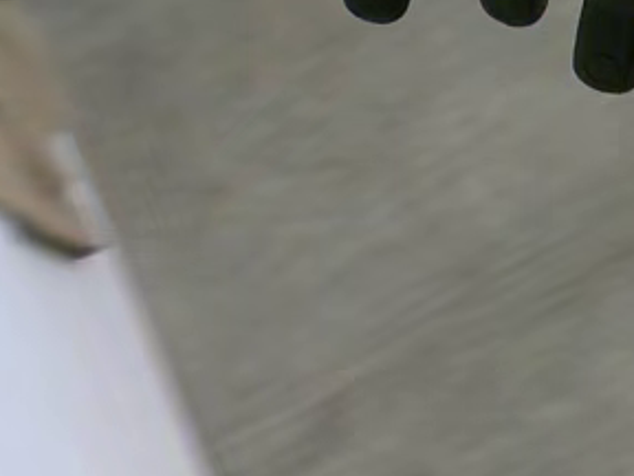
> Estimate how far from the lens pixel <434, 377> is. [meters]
Maybe 0.642m.
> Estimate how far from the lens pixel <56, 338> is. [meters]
Maybe 0.550m.
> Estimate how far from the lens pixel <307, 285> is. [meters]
Maybe 0.704m.
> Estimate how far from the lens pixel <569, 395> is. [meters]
Maybe 0.606m.
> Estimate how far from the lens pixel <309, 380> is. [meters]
Maybe 0.673m.
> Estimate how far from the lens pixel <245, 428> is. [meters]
Maybe 0.676m.
